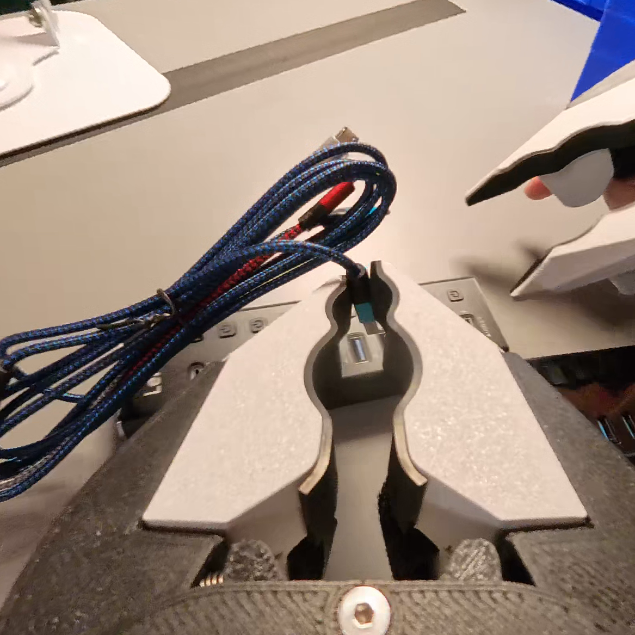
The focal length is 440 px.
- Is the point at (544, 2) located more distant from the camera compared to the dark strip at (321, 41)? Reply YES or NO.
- YES
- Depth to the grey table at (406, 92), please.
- 0.362 meters
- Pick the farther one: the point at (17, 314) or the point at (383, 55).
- The point at (383, 55)
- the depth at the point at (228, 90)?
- 0.350 meters
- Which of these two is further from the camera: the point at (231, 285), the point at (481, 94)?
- The point at (481, 94)
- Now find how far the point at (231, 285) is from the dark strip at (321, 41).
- 0.353 meters
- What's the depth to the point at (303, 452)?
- 0.075 meters
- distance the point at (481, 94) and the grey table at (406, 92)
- 0.066 meters
